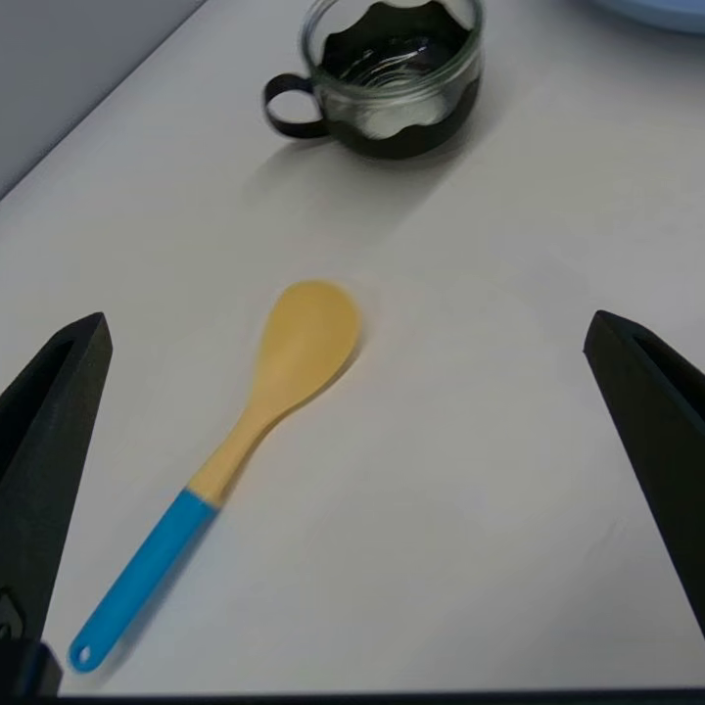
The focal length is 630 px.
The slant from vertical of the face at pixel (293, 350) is 82°.
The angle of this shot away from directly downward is 24°.
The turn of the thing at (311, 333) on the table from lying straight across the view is 60°.
